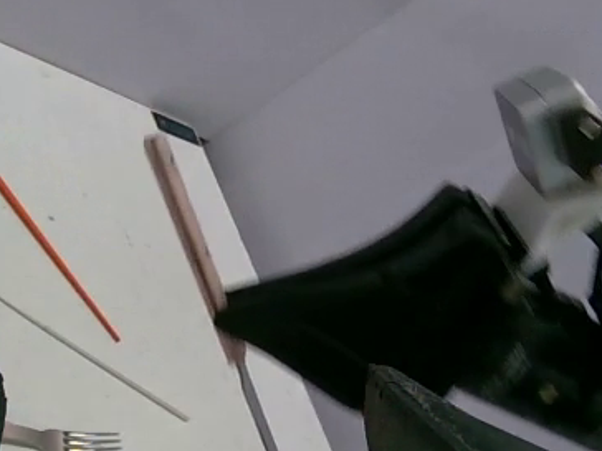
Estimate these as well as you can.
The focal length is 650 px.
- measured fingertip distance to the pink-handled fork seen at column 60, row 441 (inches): 15.1
